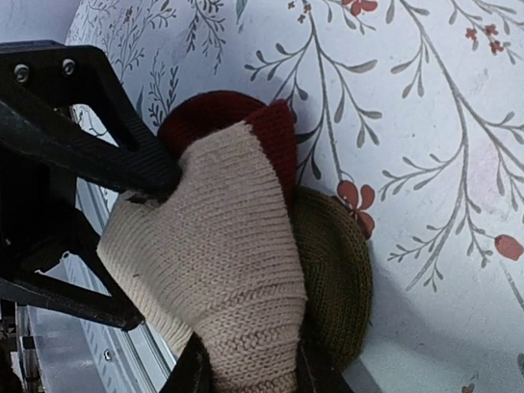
The horizontal and vertical correction to target the tan knit at (214,251) is 0.4 inches to the left and 1.4 inches up.
